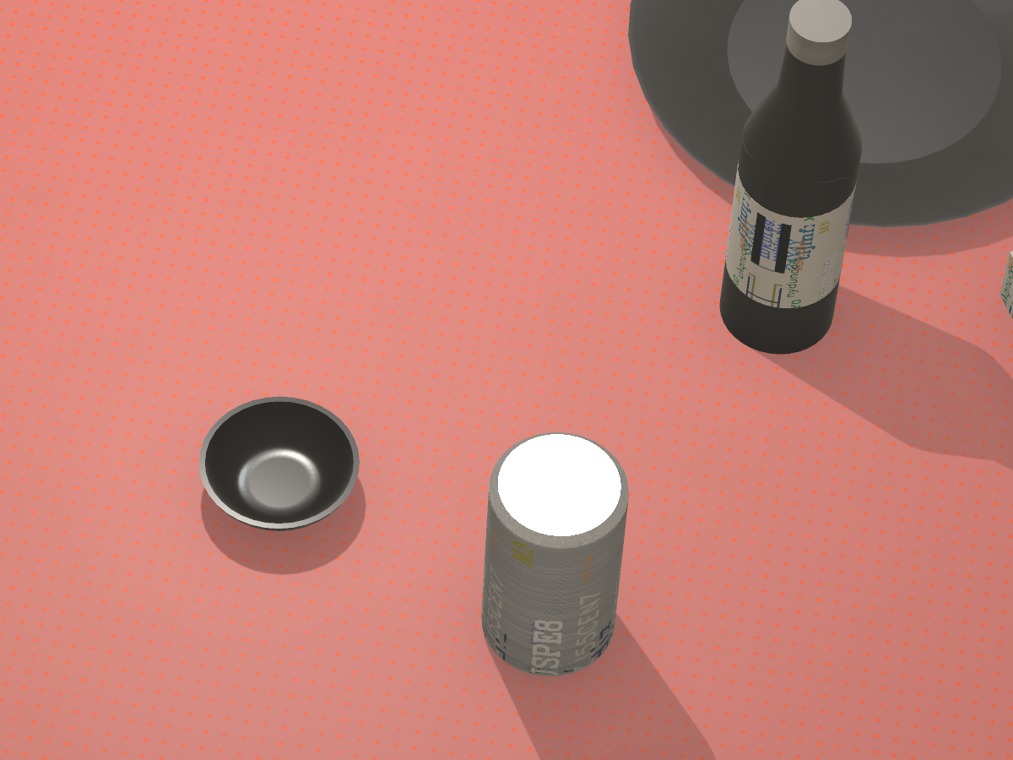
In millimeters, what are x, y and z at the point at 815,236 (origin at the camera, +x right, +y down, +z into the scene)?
(154, -72, 2015)

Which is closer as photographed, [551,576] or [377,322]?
[551,576]

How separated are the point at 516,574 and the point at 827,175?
10.13 inches

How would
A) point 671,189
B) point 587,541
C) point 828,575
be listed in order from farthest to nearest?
point 671,189 → point 828,575 → point 587,541

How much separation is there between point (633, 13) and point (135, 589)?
44.7 centimetres

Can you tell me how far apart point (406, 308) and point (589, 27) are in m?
0.220

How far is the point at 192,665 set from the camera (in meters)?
1.970

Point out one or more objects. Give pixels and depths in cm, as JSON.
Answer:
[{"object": "bottle", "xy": [794, 192], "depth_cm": 198.5}, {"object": "bowl", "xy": [278, 463], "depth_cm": 203.7}]

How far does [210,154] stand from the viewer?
7.079 feet

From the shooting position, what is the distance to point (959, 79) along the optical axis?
220.3 centimetres

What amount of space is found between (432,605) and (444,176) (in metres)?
0.272

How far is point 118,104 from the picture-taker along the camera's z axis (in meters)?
2.176

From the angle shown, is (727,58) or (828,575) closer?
(828,575)

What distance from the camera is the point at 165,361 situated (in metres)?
2.077

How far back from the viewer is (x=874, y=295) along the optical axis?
211.9cm

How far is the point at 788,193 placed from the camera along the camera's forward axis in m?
1.987

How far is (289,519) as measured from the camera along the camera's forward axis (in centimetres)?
201.6

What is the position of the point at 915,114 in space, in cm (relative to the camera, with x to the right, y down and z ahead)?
(22.2, -14.4, 218.7)
